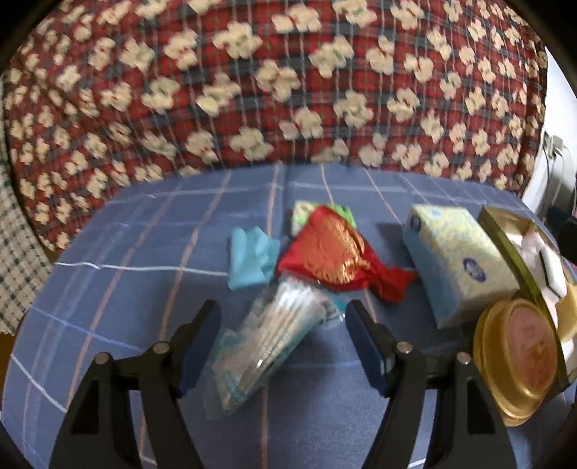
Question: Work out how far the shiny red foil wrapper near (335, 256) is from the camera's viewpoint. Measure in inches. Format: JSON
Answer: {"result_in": 7.3}

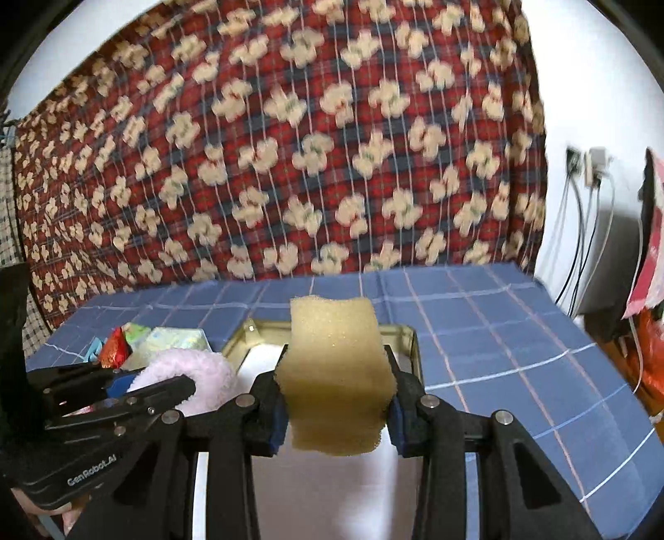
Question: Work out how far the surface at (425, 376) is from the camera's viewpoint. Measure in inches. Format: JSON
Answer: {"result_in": 10.1}

